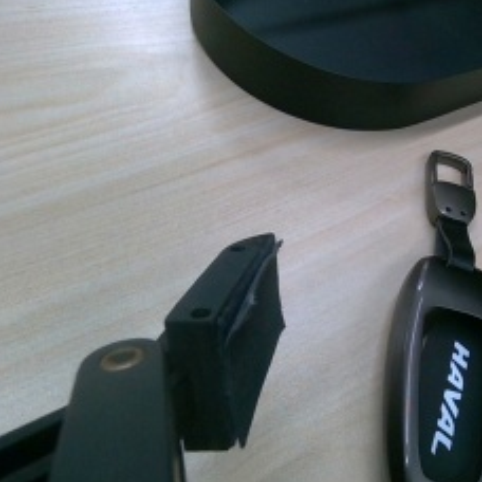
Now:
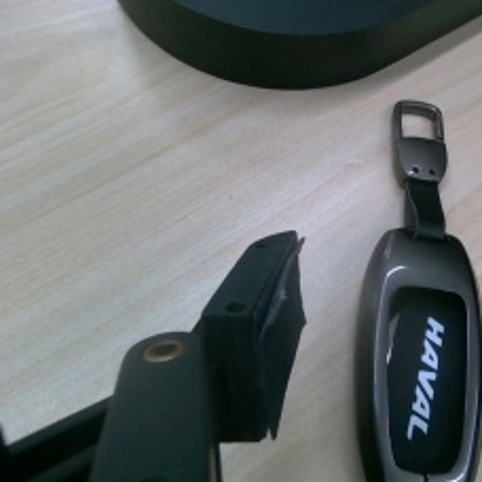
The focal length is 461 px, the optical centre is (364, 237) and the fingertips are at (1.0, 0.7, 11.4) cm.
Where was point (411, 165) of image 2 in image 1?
[445, 204]
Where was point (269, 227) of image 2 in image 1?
[310, 242]
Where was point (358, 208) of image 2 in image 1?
[393, 237]
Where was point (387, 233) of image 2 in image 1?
[422, 260]
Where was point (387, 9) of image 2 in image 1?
[430, 70]
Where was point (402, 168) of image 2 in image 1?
[436, 206]
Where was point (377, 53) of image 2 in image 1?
[417, 108]
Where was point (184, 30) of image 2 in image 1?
[256, 63]
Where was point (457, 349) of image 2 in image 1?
out of view
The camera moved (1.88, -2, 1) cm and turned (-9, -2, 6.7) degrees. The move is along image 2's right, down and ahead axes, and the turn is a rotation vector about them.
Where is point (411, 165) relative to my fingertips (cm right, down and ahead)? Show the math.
Match in image 1: (445, 204)
Lens distortion: small
Without the rotation = (445, 204) rotated by (9, 2, -6.7) degrees = (455, 119)
Disparity in y = 119 - 165 = -46 px
Pixels from centre = 119 - 237 = -118 px
Depth = (focal length × move down - pixels from centre × move ahead) / disparity = (461 × (-2) - (-118) × 1) / (-46) = (-922 - (-118)) / (-46) = -804 / (-46) = 17.5 cm
Right of the camera = (x - centre x) × depth / focal length = (411 - 364) × 17.5 / 461 = 1.8 cm
Down from the camera = (y - centre y) × depth / focal length = (165 - 237) × 17.5 / 461 = -2.7 cm
From the fingertips = (right, down, depth) - fingertips = (1.8, -2.7, 17.5) - (1.0, 0.7, 11.4) = (0.8, -3.4, 6.1) cm
Between the fingers? no
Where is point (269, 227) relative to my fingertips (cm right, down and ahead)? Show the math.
Match in image 1: (310, 242)
Lens distortion: small
Without the rotation = (310, 242) rotated by (9, 2, -6.7) degrees = (323, 175)
Disparity in x = 323 - 269 = 54 px
Pixels from centre = 323 - 364 = -41 px
Depth = (focal length × move right - pixels from centre × move ahead) / disparity = (461 × 1.88 - (-41) × 1) / 54 = (866.68 - (-41)) / 54 = 907.68 / 54 = 16.8 cm
Right of the camera = (x - centre x) × depth / focal length = (269 - 364) × 16.8 / 461 = -3.5 cm
Down from the camera = (y - centre y) × depth / focal length = (227 - 237) × 16.8 / 461 = -0.4 cm
From the fingertips = (right, down, depth) - fingertips = (-3.5, -0.4, 16.8) - (1.0, 0.7, 11.4) = (-4.5, -1.1, 5.4) cm
Between the fingers? no
